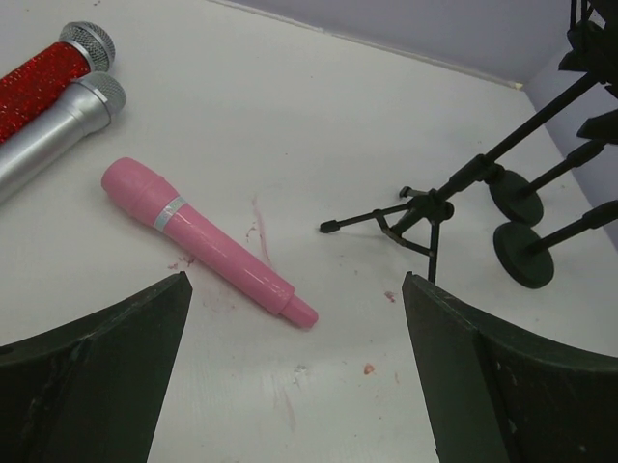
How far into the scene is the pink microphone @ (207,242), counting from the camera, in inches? 13.7
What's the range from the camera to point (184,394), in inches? 12.2
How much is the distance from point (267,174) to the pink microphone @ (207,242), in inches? 5.5
